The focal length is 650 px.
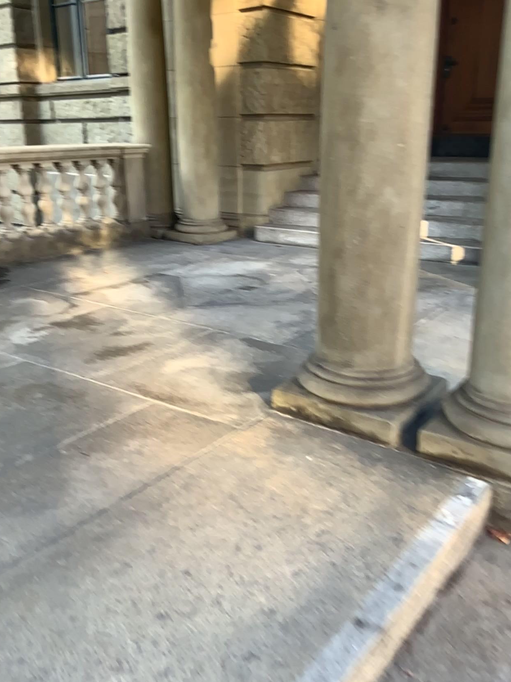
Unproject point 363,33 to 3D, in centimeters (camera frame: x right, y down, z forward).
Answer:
(38, -107, 225)

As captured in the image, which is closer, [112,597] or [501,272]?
[112,597]

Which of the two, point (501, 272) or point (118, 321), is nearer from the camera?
point (501, 272)

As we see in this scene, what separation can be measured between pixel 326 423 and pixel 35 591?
135 centimetres

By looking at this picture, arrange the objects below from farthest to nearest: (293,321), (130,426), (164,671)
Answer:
1. (293,321)
2. (130,426)
3. (164,671)

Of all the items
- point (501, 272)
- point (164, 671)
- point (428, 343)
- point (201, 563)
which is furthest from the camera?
point (428, 343)

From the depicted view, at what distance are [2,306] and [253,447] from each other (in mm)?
2694

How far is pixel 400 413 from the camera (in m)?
2.62

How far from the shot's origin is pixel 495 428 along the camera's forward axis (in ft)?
7.52

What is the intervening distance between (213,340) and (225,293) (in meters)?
0.98

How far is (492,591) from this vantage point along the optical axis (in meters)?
1.99

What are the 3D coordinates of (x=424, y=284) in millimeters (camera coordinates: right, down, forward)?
(1270, -419, 4850)

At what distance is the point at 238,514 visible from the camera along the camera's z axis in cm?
210

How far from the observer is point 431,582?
75.7 inches

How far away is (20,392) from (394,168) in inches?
77.5

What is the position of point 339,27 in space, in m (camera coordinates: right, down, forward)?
(0.30, -1.12, 2.31)

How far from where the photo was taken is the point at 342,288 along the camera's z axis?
2.56 metres

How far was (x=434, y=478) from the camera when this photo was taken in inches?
91.9

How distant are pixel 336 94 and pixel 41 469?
174 cm

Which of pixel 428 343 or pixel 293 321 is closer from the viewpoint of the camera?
pixel 428 343

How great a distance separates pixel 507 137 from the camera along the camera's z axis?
211 centimetres

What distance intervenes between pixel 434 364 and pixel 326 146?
4.66 feet

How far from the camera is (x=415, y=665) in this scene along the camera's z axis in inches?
67.4
